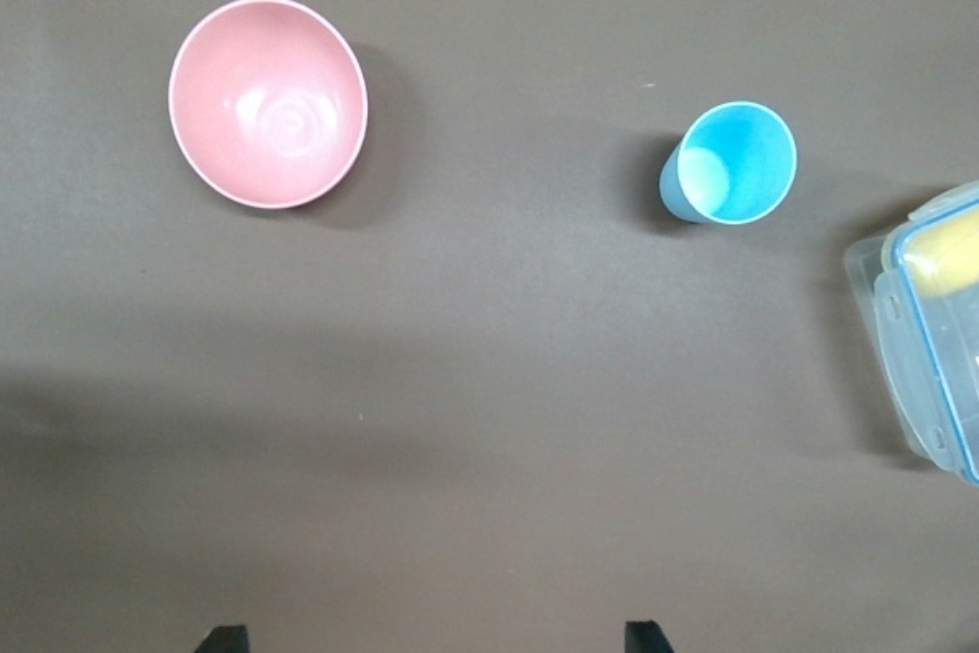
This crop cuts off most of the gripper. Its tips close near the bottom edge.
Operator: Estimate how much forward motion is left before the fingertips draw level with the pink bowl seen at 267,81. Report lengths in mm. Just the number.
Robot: 326
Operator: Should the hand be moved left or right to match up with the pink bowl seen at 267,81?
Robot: left
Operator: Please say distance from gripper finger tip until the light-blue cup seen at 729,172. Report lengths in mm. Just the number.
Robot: 435
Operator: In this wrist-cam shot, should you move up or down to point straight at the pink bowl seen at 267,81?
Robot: up
